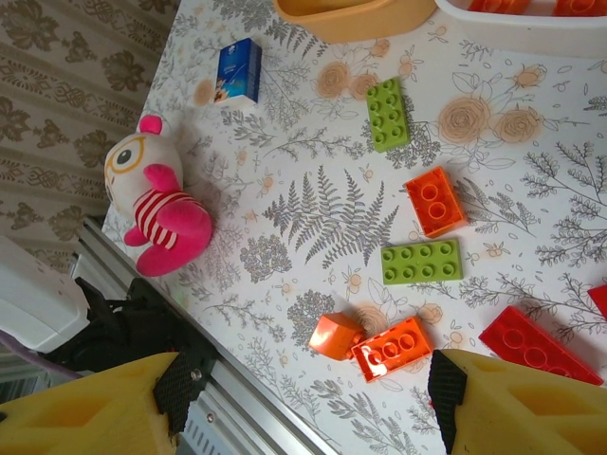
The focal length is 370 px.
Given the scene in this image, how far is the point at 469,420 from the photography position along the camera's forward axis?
74 millimetres

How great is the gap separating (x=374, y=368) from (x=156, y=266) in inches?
10.76

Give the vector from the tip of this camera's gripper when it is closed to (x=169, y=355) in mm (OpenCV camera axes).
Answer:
(-33, -6, -8)

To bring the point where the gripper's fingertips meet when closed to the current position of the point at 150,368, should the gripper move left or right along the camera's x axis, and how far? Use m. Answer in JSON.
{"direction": "left", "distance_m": 0.035}

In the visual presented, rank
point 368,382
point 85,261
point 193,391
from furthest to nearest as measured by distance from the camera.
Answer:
point 85,261, point 193,391, point 368,382

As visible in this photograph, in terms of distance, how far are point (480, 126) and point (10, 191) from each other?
66.2 centimetres

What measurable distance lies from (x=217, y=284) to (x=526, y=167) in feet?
1.120

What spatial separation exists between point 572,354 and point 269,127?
351 millimetres

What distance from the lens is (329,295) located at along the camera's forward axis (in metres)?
0.356

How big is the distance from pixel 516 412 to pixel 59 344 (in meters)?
0.402

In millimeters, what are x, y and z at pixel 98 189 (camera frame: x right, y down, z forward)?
(-380, -70, 670)

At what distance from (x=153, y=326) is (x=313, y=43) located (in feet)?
1.237

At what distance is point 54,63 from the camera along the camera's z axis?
0.551 m

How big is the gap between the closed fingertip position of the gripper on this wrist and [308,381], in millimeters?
285

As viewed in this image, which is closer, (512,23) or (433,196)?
(512,23)

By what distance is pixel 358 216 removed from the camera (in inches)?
13.72

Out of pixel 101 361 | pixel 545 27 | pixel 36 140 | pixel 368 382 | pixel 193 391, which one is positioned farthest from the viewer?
pixel 36 140

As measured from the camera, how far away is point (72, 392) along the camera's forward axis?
0.069 meters

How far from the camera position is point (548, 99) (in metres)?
0.271

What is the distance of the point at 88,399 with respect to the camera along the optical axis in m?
0.069

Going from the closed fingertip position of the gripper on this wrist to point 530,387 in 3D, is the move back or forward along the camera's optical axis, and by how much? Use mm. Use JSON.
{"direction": "back", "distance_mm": 23}

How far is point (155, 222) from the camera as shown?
0.431 meters

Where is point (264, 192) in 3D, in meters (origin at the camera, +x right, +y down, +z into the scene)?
(-0.048, -0.039, 0.423)

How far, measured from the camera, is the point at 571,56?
0.856 ft

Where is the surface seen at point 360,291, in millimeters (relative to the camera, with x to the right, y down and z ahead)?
(50, 58, 337)

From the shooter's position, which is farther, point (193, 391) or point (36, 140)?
point (36, 140)

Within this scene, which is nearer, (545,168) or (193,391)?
(545,168)
